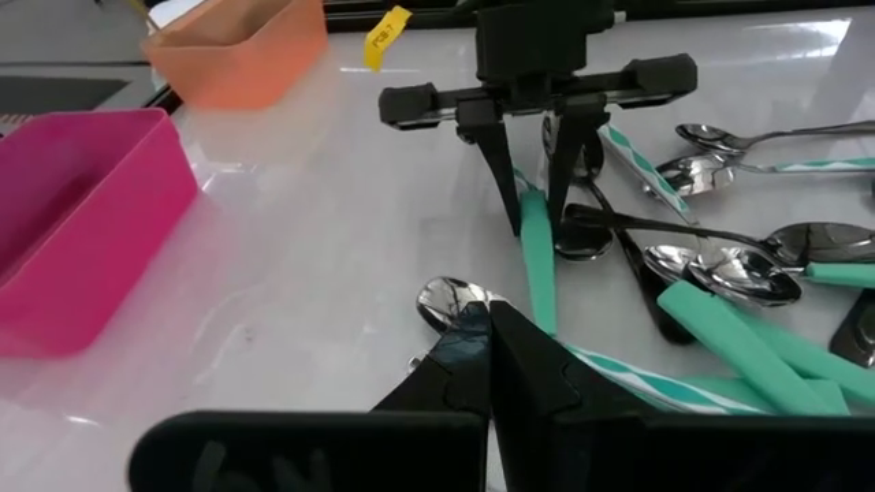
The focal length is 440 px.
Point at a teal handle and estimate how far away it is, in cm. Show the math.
Position in the image: (697, 308)
Edge pixels: (737, 370), (762, 341)
Span in pixels = √((762 - 737)² + (370 - 341)²) = 38 px
Physical span ≈ 1.8 cm
Distance = focal length · physical span / span in pixels = 440 · 1.8 / 38 = 20.8 cm
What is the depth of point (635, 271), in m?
0.260
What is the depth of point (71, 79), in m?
2.581
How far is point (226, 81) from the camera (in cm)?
43.9
